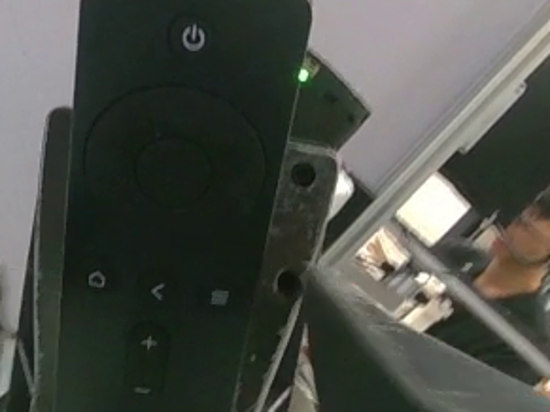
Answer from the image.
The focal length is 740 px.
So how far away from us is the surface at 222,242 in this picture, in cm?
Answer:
It's 14.1 cm away.
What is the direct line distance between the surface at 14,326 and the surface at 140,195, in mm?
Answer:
Best guess: 766 mm.
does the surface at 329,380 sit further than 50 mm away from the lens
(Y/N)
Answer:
Y
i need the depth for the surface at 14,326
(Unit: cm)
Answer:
About 83.5 cm from the camera.
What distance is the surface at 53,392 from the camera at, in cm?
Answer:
Its depth is about 16.1 cm.
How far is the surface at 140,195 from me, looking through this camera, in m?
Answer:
Close to 0.136 m.
